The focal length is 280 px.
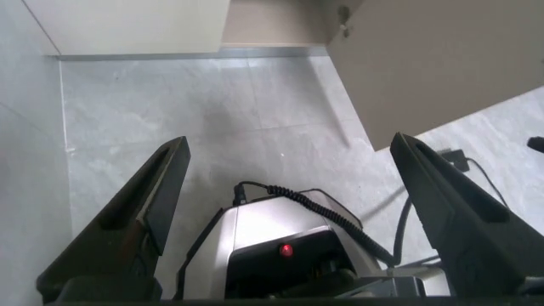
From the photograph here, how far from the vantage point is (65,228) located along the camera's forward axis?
66.7 centimetres

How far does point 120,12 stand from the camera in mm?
593

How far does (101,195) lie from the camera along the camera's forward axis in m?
0.732

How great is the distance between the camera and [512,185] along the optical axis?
1246mm

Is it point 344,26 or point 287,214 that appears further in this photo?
point 344,26

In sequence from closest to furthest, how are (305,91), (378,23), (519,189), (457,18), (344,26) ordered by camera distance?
(457,18) → (378,23) → (344,26) → (305,91) → (519,189)

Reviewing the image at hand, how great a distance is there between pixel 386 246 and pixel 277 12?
0.884 m

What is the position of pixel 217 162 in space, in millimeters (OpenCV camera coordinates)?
(-171, 14, 856)

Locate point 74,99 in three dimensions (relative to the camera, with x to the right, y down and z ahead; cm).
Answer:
(-56.2, -17.0, 76.6)

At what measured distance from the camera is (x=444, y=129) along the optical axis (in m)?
1.187

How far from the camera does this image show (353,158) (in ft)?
3.344

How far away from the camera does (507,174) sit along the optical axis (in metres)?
1.254

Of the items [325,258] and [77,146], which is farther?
[77,146]

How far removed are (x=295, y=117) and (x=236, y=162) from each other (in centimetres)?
27.5

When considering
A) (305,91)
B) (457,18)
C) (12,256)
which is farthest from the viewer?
(305,91)

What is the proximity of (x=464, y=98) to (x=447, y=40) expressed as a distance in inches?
5.26

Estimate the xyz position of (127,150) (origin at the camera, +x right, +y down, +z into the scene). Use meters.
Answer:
(-0.413, -0.022, 0.779)

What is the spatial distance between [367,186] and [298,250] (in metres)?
0.504

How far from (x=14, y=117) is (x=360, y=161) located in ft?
3.212

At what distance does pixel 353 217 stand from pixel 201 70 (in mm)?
661

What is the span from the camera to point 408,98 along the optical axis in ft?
2.381

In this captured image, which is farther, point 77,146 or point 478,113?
point 478,113

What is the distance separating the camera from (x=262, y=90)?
3.172 ft
